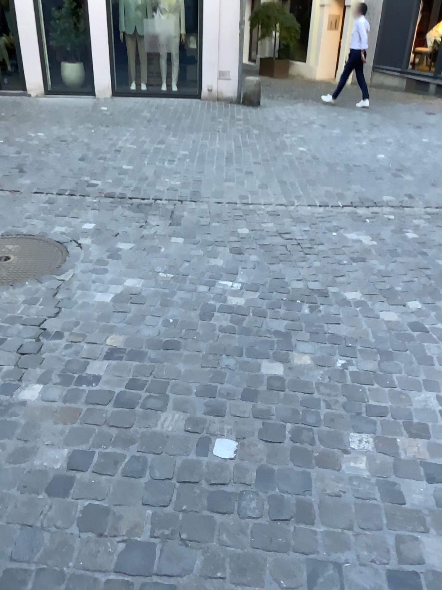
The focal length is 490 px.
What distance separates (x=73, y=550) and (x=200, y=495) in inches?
15.6

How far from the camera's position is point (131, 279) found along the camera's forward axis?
288 cm

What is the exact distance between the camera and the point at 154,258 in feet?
10.3

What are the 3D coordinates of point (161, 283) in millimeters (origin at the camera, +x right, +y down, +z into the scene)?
(-341, -29, 2842)

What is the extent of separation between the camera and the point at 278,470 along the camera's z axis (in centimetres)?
165

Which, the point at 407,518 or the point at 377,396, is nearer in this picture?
the point at 407,518

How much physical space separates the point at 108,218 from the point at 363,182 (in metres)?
2.54

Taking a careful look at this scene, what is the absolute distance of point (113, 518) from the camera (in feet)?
4.82

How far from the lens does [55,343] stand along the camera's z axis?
2266 millimetres

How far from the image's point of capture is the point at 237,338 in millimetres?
2369

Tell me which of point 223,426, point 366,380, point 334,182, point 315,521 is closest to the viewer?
point 315,521

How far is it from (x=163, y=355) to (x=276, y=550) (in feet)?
3.38

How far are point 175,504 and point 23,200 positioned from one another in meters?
3.28

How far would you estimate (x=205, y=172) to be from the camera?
4.99 m

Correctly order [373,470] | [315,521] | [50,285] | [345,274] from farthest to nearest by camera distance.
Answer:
1. [345,274]
2. [50,285]
3. [373,470]
4. [315,521]

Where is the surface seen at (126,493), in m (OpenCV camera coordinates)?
(-0.30, 0.65, 1.55)

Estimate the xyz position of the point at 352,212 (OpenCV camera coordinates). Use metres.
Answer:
(1.10, -0.64, 4.09)

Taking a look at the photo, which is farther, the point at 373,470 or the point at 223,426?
the point at 223,426

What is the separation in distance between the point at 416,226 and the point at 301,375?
2.26 metres

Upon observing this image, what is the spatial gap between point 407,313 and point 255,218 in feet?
5.19

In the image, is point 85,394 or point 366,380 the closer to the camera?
point 85,394

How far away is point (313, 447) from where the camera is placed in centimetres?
174

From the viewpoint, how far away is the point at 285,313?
8.51 ft
